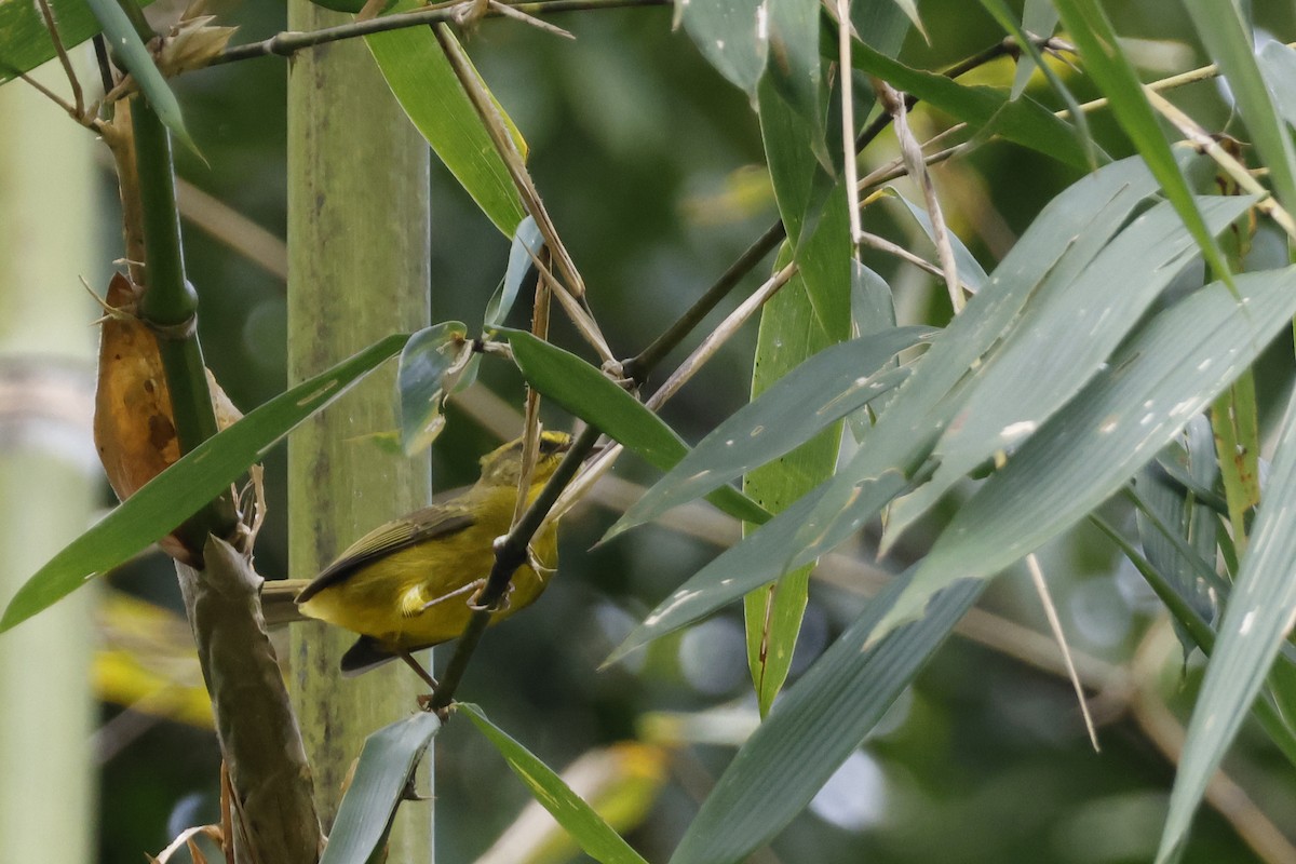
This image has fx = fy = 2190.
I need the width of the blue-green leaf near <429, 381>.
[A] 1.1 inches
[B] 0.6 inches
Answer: B
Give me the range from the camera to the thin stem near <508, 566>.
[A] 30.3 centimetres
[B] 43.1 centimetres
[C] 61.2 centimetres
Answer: C
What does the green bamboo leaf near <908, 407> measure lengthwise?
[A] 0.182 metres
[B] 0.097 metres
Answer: A
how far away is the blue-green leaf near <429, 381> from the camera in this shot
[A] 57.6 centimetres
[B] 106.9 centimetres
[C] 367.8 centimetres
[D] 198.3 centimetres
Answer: A
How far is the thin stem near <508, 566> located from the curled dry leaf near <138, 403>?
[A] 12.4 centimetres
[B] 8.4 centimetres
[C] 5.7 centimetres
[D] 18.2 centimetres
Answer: A
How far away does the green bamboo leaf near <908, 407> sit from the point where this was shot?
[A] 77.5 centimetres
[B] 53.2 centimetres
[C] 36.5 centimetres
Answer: B
